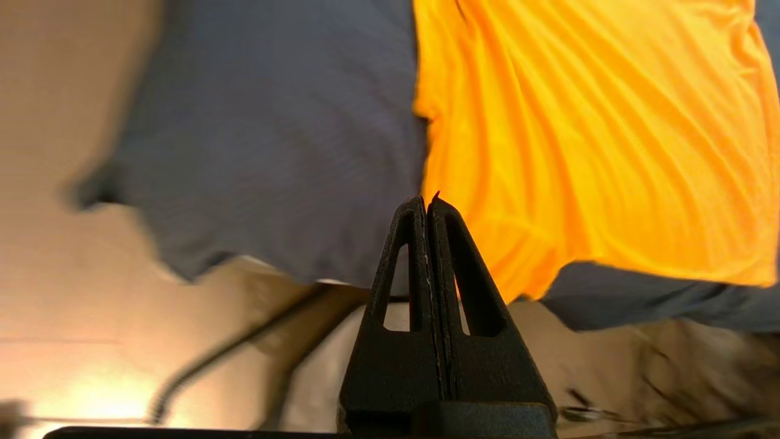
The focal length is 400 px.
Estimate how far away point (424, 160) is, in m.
0.37
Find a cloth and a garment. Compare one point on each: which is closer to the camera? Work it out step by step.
Cloth: pixel (266, 159), depth ~ 32.8 cm
Garment: pixel (599, 105), depth ~ 46.8 cm
Compare the depths: 32.8 < 46.8
Answer: cloth
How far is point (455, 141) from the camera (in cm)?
38.6
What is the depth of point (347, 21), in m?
0.35
